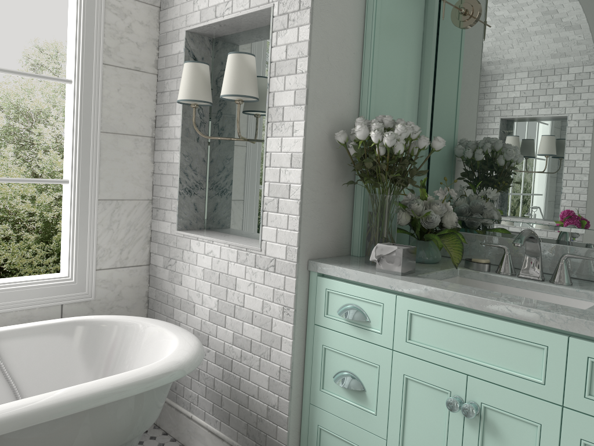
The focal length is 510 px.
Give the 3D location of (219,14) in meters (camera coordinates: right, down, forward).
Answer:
(-0.39, -0.93, 2.57)

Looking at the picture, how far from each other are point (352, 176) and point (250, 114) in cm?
66

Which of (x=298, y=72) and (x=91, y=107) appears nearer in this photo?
(x=298, y=72)

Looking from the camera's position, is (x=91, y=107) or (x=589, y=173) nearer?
(x=589, y=173)

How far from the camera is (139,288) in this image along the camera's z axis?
9.88 feet

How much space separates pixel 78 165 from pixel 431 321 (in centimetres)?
194

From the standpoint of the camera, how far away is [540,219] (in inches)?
88.8

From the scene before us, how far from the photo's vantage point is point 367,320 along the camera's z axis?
203 centimetres

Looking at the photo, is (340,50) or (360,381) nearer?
(360,381)

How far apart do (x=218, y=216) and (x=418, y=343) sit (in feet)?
4.61

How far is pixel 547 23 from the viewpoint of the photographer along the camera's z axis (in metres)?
2.24

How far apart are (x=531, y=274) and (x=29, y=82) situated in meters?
7.21

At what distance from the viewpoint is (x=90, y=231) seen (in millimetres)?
2773

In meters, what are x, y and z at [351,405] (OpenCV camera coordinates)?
(0.22, 0.83, 2.08)

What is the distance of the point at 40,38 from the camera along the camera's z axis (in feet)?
23.8

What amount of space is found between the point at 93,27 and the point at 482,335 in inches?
93.9

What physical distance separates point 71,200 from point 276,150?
3.92 feet

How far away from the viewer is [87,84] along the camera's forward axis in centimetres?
270

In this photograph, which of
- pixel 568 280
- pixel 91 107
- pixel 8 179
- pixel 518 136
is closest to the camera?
pixel 568 280

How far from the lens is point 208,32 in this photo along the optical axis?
278 centimetres

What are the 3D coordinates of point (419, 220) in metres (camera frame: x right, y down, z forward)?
(0.55, 0.08, 2.29)

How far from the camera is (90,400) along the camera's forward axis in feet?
5.55

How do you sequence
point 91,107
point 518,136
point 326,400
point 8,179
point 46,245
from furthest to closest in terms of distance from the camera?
point 46,245, point 91,107, point 8,179, point 518,136, point 326,400
